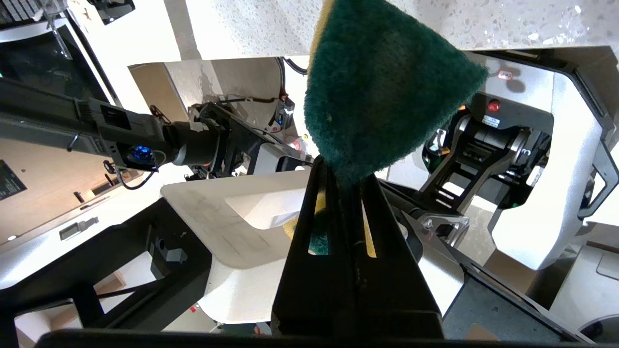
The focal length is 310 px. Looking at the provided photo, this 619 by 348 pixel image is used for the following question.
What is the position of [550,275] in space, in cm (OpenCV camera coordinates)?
(74.6, 31.4, 94.3)

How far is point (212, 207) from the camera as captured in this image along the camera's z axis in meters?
0.29

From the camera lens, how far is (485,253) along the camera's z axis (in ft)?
3.48

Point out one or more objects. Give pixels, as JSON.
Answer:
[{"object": "soft sponge", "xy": [382, 96]}]

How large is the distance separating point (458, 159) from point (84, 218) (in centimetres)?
334.1

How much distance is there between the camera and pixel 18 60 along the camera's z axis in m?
1.04

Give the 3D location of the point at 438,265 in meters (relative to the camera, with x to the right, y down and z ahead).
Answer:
(0.144, 0.102, 0.341)

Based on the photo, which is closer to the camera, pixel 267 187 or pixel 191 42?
pixel 267 187

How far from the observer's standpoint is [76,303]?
0.803 feet

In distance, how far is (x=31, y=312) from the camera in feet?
0.78

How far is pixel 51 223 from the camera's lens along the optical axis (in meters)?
2.84

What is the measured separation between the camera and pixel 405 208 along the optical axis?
50.2 cm

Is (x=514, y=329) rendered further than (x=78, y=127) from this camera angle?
No

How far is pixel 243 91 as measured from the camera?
2.28 meters

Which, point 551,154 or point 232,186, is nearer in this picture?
point 232,186

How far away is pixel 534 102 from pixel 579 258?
58.6 centimetres

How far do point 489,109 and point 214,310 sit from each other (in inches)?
32.74

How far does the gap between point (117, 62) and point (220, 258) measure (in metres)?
1.12
